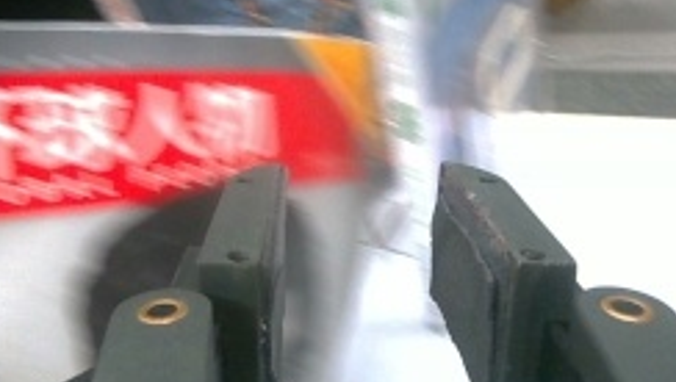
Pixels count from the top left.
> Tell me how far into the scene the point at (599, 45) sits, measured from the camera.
173.0 cm
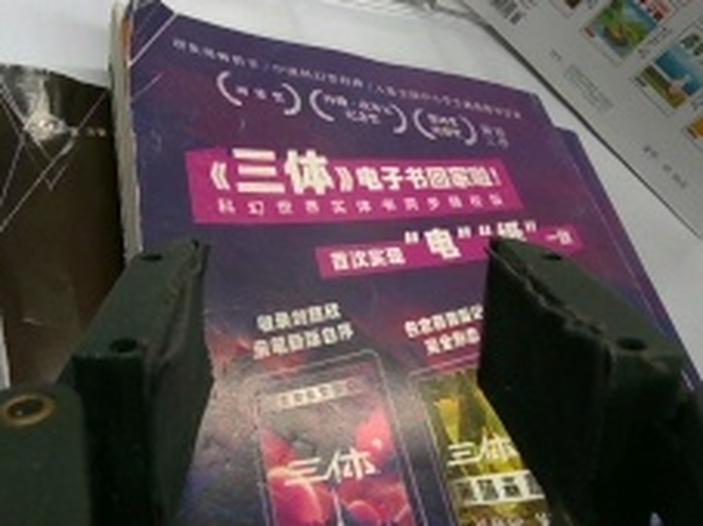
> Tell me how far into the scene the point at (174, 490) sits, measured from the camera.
8.0 cm
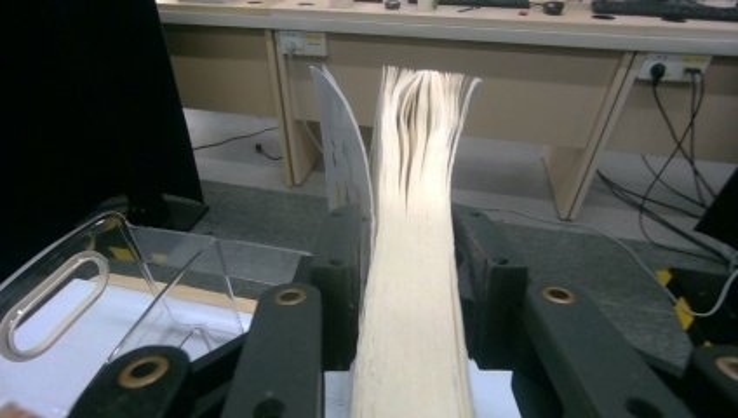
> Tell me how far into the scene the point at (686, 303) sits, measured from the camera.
121.8 cm
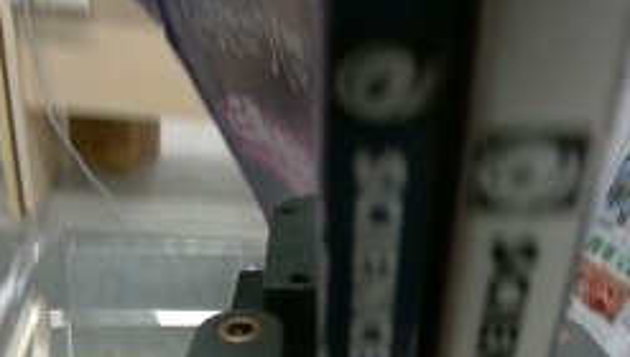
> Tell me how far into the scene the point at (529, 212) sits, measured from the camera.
4.0 cm
